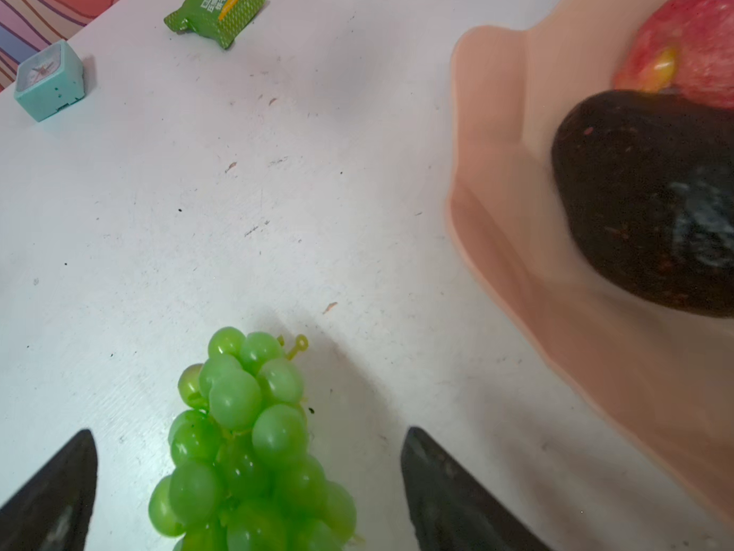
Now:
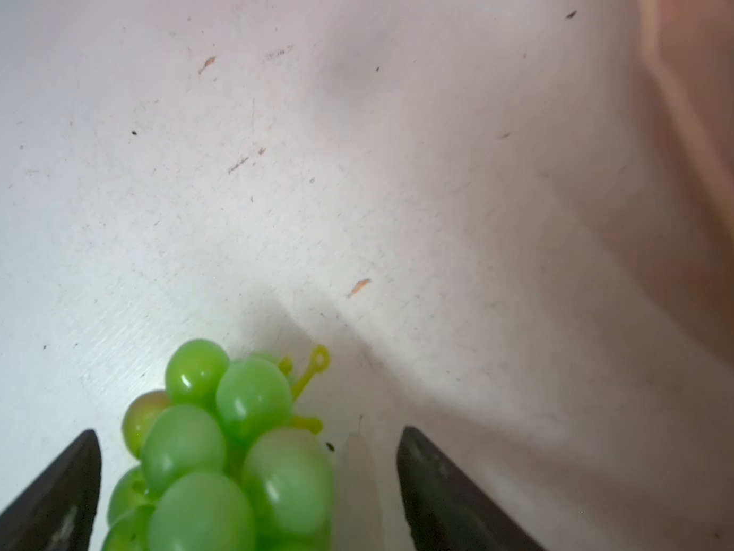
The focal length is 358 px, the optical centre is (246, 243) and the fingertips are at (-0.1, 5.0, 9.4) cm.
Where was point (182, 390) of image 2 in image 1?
[219, 353]
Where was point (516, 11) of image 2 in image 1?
[424, 140]
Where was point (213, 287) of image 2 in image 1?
[233, 310]
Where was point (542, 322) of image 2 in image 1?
[442, 326]
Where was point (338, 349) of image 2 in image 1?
[317, 347]
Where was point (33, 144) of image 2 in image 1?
[106, 217]
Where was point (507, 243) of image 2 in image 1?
[420, 278]
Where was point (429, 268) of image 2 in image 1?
[373, 294]
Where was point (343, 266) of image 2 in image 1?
[320, 294]
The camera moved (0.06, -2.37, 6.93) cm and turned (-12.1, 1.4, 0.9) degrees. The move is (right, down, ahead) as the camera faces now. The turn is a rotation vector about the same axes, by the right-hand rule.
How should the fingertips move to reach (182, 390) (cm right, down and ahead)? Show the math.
Same point in image 1: (219, 353)
Lens distortion: small
Corrected for the turn = (219, 353) rotated by (12.1, -1.4, -0.9) degrees = (213, 275)
Disparity in y = 275 - 390 = -115 px
Pixels from centre = 275 - 243 = 32 px
Depth = (focal length * move down - pixels from centre * move ahead) / disparity = (358 * (-2.37) - 32 * 6.93) / (-115) = (-848.46 - 221.76) / (-115) = -1070.22 / (-115) = 9.3 cm
Right of the camera ≈ -1.7 cm
Down from the camera ≈ 3.6 cm
Offset = (right, down, depth) - fingertips = (-1.7, 3.6, 9.3) - (-0.1, 5.0, 9.4) = (-1.6, -1.4, -0.1) cm
Between the fingers? maybe
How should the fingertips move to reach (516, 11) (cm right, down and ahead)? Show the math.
Same point in image 1: (424, 140)
Lens distortion: small
Corrected for the turn = (424, 140) rotated by (12.1, -1.4, -0.9) degrees = (426, 50)
Disparity in x = 426 - 516 = -90 px
Pixels from centre = 426 - 246 = 180 px
Depth = (focal length * move right - pixels from centre * move ahead) / disparity = (358 * 0.06 - 180 * 6.93) / (-90) = (21.48 - 1247.4) / (-90) = -1225.92 / (-90) = 13.6 cm
Right of the camera ≈ 10.3 cm
Down from the camera ≈ -8.3 cm
Offset = (right, down, depth) - fingertips = (10.3, -8.3, 13.6) - (-0.1, 5.0, 9.4) = (10.4, -13.3, 4.2) cm
Between the fingers? no
